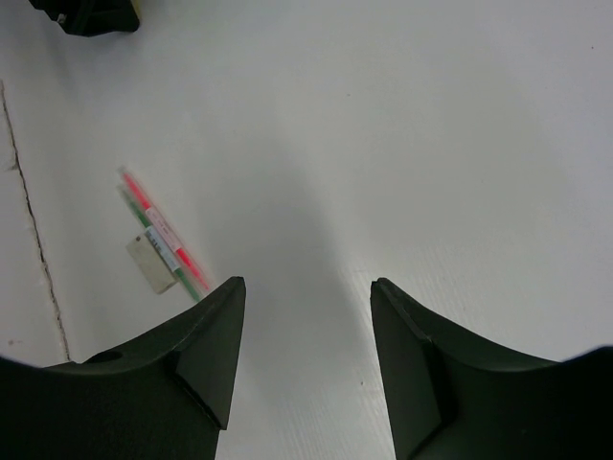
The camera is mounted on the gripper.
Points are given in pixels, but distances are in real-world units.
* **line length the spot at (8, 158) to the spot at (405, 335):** 427 mm
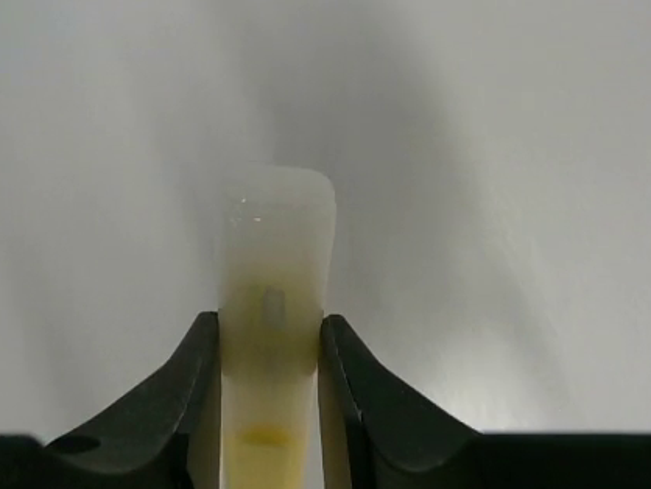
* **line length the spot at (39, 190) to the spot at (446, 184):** 155 mm
